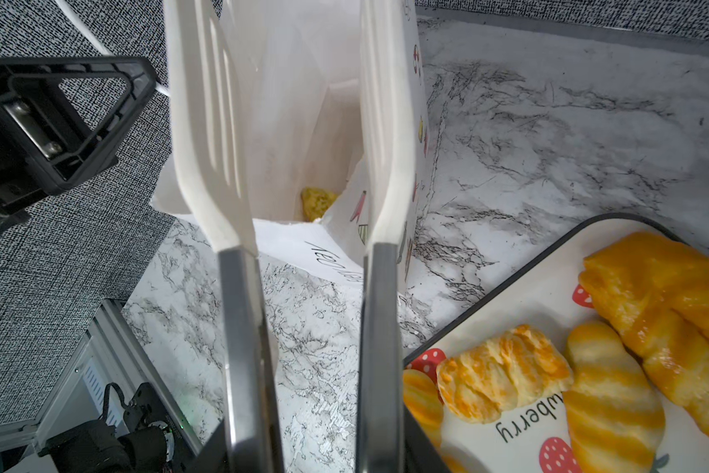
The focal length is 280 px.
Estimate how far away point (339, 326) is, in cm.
37.7
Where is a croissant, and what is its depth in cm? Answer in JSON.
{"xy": [614, 407], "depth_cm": 23.0}
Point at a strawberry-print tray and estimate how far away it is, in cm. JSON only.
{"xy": [516, 453], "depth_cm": 27.4}
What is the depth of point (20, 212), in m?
0.156
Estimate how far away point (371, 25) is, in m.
0.077
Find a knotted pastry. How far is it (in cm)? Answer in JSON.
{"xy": [502, 374], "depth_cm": 25.7}
